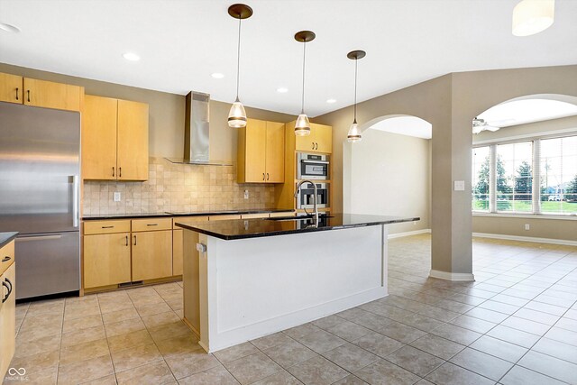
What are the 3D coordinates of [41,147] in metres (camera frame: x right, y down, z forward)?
(-2.65, -0.48, 3.24)

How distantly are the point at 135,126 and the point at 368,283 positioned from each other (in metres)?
3.50

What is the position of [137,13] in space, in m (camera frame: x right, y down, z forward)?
(-1.28, -1.52, 2.57)

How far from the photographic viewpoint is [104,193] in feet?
13.3

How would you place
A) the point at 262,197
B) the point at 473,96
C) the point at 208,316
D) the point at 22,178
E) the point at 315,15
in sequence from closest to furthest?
the point at 208,316
the point at 315,15
the point at 22,178
the point at 473,96
the point at 262,197

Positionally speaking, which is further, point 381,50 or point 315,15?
point 381,50

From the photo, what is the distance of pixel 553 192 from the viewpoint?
674 cm

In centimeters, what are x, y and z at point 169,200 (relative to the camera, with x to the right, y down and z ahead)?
(-178, 12, 451)

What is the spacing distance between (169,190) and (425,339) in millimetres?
3768

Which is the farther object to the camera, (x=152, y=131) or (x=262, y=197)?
(x=262, y=197)

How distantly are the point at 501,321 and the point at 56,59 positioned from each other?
5305 mm

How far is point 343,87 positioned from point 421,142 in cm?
521

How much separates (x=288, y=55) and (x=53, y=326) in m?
3.48

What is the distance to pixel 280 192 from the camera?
18.0 ft

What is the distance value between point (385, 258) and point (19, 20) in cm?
418

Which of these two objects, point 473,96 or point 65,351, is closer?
point 65,351

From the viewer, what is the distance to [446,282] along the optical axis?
12.6ft

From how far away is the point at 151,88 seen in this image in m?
4.39

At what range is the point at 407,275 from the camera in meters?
4.23

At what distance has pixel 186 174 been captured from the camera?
468 cm

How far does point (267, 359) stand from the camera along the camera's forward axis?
2.09 meters

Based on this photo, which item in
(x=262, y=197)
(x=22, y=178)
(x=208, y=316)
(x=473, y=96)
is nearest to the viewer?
(x=208, y=316)

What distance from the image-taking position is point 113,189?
4.11 m
